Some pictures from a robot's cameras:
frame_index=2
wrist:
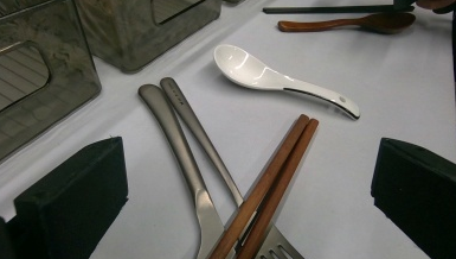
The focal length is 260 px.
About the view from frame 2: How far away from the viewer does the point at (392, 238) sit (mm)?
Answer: 154 millimeters
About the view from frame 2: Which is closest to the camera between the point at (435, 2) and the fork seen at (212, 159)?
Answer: the fork seen at (212, 159)
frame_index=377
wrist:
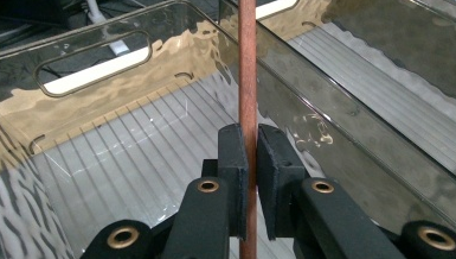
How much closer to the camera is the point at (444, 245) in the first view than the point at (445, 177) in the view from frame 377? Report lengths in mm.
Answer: 64 millimeters
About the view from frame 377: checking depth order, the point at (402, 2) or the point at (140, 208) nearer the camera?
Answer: the point at (140, 208)
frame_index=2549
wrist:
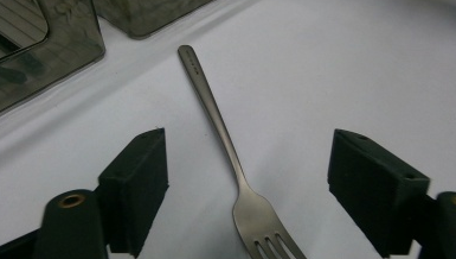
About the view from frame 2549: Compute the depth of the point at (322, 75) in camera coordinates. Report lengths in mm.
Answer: 217 millimeters
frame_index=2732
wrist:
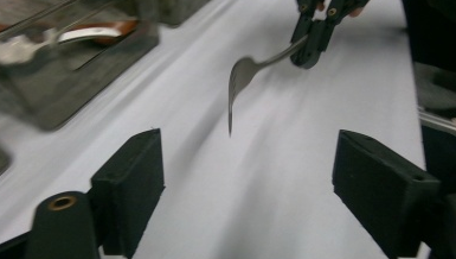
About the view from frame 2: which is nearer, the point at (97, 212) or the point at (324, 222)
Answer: the point at (97, 212)
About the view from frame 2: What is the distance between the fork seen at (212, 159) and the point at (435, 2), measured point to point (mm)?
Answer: 341 millimeters
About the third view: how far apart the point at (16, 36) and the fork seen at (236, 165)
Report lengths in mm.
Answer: 140 millimeters
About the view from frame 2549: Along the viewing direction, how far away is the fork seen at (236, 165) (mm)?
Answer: 153 millimeters
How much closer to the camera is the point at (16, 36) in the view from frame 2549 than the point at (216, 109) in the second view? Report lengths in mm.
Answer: 93 millimeters
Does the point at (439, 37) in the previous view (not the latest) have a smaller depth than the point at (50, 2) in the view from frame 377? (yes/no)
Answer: yes
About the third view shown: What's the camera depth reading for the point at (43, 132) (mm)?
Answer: 148 millimeters
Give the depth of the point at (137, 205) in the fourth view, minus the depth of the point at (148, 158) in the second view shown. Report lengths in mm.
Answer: -122 millimeters
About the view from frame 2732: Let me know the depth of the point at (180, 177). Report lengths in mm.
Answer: 172 millimeters
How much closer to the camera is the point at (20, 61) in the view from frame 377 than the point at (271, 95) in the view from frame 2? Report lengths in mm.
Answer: 70 millimeters
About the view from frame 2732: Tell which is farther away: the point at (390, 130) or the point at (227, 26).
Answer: the point at (227, 26)
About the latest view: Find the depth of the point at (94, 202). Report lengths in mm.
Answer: 67 millimeters
